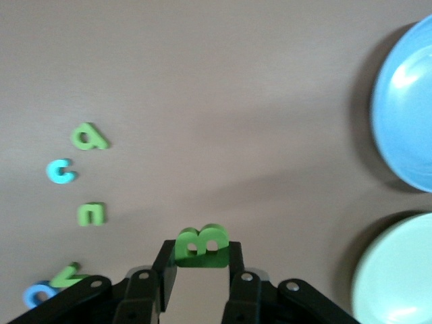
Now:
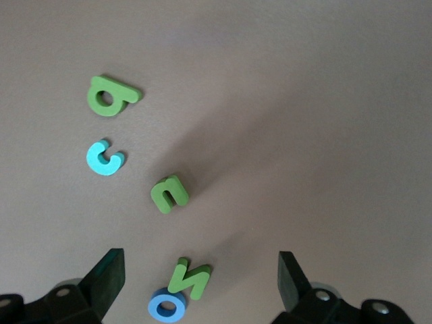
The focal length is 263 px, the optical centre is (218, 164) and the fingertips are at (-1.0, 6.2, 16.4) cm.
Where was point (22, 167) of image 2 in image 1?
out of view
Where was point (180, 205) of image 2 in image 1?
[94, 225]
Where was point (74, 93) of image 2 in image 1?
[65, 124]
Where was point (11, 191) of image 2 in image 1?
out of view
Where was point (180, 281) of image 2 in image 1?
[63, 279]
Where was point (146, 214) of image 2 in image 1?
[66, 220]
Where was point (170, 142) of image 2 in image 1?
[110, 182]
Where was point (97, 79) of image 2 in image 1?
[85, 125]
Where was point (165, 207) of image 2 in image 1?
[83, 221]
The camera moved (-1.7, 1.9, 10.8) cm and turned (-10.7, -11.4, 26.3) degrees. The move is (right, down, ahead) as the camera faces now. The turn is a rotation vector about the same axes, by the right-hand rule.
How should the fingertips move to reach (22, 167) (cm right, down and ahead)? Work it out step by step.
Match in image 1: out of view, so can't triangulate
Estimated depth ~ 19.8 cm
Right of the camera = (x - centre x) * depth / focal length = (22 - 218) * 19.8 / 263 = -14.8 cm
Down from the camera = (y - centre y) * depth / focal length = (167 - 164) * 19.8 / 263 = 0.2 cm
Offset = (right, down, depth) - fingertips = (-14.8, 0.2, 19.8) - (-1.0, 6.2, 16.4) = (-13.8, -6.0, 3.4) cm
Would the fingertips close on that exact spot? no
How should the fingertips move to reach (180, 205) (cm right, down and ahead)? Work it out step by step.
Match in image 1: (94, 225)
Lens distortion: small
Without the rotation = (94, 225) rotated by (10.7, 11.4, -26.3) degrees = (180, 207)
Disparity in y = 207 - 205 = 2 px, too small to triangulate
Estimated depth ~ 19.9 cm
Right of the camera = (x - centre x) * depth / focal length = (180 - 218) * 19.9 / 263 = -2.9 cm
Down from the camera = (y - centre y) * depth / focal length = (205 - 164) * 19.9 / 263 = 3.1 cm
Offset = (right, down, depth) - fingertips = (-2.9, 3.1, 19.9) - (-1.0, 6.2, 16.4) = (-1.9, -3.1, 3.5) cm
Would the fingertips close on that exact spot? no
